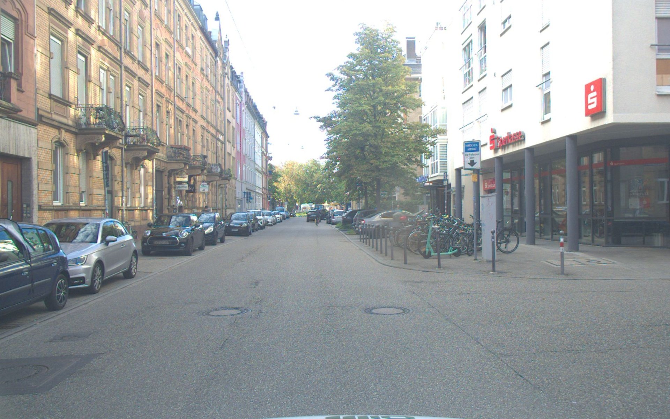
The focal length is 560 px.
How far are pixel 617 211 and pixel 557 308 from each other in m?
10.9

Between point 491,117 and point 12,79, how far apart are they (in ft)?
55.8

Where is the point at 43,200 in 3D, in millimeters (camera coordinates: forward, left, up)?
(18709, 9872, 171)

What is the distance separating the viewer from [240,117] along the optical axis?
7192 centimetres

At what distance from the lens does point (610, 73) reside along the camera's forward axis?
13.9 meters

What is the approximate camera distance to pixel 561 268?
516 inches

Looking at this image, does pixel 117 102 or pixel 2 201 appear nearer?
pixel 2 201

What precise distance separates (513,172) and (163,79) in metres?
21.3

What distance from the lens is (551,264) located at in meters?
14.0

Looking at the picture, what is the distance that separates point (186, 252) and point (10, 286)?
1242 cm

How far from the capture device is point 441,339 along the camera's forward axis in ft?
21.3

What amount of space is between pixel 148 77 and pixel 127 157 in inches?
237

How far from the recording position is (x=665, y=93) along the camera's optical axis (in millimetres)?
13754

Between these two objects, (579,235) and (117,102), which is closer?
(579,235)

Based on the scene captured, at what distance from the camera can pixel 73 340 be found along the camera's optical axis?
22.6ft

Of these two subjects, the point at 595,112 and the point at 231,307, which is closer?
the point at 231,307

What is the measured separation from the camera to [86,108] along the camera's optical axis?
22.8m

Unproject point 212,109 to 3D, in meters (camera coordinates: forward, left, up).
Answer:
(52.01, 11.82, 8.52)

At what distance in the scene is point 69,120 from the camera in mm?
20835

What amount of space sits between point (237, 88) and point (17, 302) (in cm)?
6104

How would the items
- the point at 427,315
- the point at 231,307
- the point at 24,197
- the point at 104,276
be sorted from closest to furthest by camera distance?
the point at 427,315 → the point at 231,307 → the point at 104,276 → the point at 24,197

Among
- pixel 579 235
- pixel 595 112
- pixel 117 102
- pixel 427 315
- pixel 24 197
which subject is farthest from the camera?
pixel 117 102

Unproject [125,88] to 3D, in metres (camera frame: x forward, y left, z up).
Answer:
(27.51, 10.48, 5.48)
